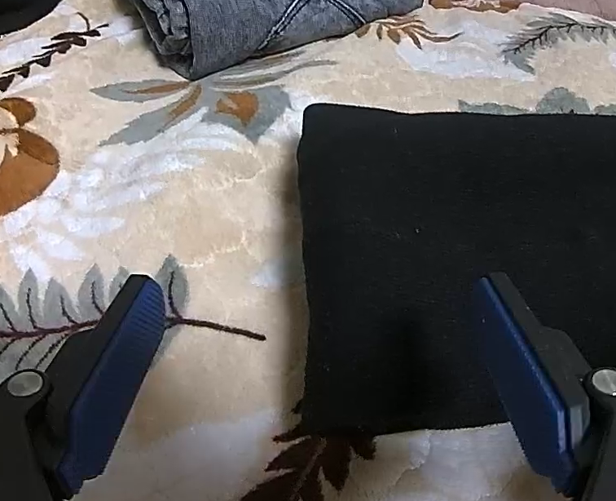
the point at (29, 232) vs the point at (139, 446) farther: The point at (29, 232).
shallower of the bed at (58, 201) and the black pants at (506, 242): The black pants.
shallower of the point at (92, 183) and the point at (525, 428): The point at (525, 428).
